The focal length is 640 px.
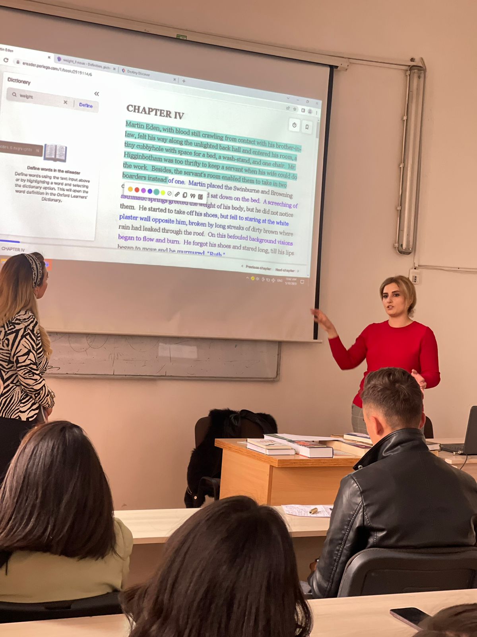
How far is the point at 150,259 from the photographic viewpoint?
157 inches

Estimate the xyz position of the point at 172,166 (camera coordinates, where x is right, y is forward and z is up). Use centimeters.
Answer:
(-41, 401, 94)

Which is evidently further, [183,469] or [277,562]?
[183,469]

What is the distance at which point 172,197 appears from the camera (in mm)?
4027

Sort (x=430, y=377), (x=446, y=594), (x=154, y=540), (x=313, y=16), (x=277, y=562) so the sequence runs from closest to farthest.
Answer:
1. (x=277, y=562)
2. (x=446, y=594)
3. (x=154, y=540)
4. (x=430, y=377)
5. (x=313, y=16)

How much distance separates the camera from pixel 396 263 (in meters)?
4.67

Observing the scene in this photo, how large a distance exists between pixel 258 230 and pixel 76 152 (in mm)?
1234

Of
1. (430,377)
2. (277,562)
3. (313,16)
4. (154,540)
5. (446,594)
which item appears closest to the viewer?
(277,562)

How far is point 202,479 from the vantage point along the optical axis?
352cm

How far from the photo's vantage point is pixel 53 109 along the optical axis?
3750 millimetres

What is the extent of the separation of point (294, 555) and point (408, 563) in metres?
0.76

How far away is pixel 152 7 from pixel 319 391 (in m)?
2.72

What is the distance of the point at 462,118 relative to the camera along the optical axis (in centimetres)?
483

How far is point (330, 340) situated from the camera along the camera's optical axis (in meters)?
3.82

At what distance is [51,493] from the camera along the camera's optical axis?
4.32 ft

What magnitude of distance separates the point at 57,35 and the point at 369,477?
324 cm

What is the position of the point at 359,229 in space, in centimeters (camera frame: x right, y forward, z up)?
(86, 457, 63)

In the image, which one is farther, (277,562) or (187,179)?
(187,179)

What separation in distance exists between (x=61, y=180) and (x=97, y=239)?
40 centimetres

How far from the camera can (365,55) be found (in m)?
4.54

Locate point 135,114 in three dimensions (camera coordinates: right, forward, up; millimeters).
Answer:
(-628, 3936, 1245)

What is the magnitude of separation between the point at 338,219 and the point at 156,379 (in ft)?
5.54

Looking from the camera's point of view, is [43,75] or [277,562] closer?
[277,562]
